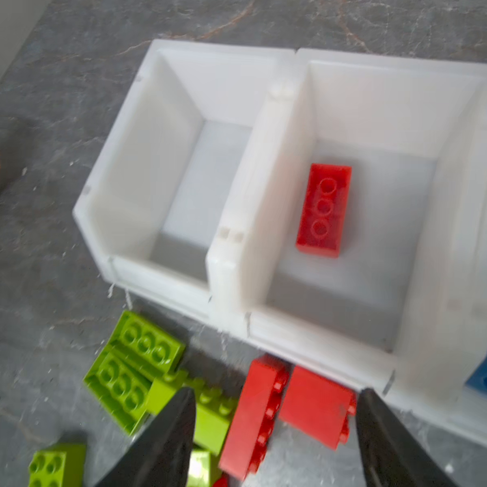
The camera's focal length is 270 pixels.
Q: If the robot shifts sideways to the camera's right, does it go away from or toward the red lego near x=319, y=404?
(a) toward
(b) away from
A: (a) toward
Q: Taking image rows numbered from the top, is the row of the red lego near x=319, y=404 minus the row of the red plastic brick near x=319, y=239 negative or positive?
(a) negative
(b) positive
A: (b) positive
